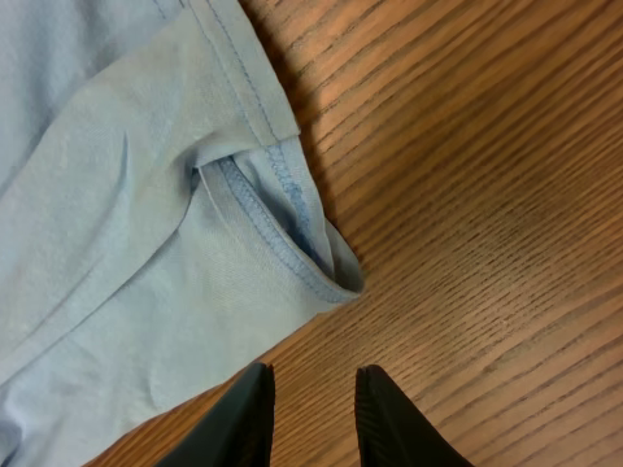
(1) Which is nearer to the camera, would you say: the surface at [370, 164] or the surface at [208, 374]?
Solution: The surface at [370, 164]
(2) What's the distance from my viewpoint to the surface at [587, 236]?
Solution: 6.7 in
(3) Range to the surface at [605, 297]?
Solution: 7.0 in
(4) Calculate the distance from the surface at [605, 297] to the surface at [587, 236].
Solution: 1.2 in
